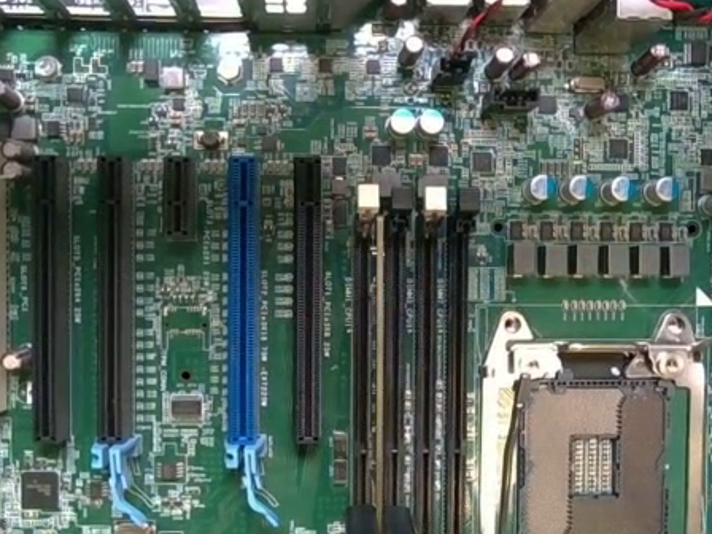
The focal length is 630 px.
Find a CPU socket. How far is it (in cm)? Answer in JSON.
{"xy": [599, 450], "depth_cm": 20.8}
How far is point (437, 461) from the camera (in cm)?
20.7
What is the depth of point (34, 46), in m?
0.201
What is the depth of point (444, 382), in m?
0.206
